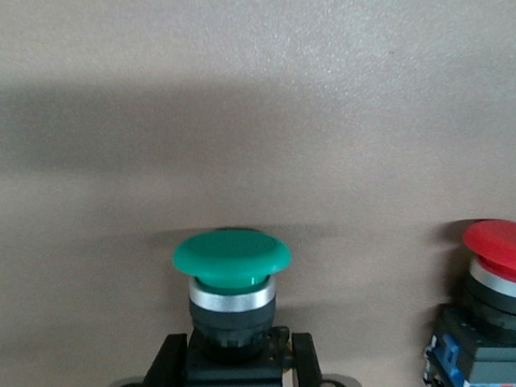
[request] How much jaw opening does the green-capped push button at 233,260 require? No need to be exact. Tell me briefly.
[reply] Close to 4cm.
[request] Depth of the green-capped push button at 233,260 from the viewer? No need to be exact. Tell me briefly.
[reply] I'd say 13cm.
